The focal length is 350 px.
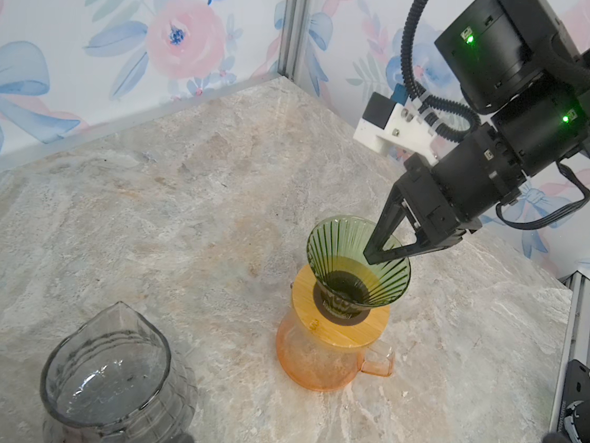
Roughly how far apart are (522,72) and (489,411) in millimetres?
381

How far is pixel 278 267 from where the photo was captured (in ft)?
1.58

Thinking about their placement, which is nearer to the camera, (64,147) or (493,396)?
(493,396)

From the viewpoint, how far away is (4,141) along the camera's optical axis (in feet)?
1.76

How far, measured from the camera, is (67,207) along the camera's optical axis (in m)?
0.49

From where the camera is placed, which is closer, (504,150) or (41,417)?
(504,150)

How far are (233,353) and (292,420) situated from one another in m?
0.09

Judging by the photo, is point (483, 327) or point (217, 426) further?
point (483, 327)

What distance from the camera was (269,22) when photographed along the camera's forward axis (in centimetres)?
74.7

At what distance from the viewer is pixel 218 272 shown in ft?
1.52

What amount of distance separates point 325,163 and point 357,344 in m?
0.38

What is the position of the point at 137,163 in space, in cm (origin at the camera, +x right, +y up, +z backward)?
(-20.6, 7.1, -55.3)

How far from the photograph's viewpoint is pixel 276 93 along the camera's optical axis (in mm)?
745

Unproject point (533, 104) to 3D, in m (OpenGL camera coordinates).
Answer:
(0.157, 0.072, -0.209)

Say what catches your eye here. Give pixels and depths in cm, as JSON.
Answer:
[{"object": "collar", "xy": [355, 333], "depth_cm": 32.4}]

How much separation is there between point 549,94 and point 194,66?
0.60 m

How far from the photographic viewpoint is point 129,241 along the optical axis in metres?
0.47

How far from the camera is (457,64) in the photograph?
210 mm
